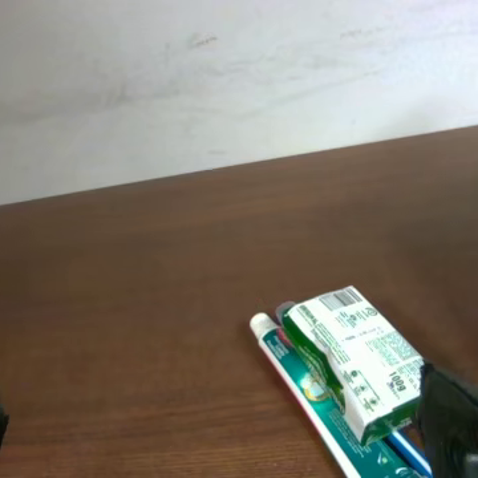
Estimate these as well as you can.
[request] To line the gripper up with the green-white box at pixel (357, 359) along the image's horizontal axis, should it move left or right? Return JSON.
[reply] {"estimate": "right"}
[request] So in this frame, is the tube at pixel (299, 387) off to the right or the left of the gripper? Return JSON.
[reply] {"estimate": "right"}
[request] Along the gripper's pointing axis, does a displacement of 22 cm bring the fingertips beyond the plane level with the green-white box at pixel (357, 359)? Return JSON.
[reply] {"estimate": true}
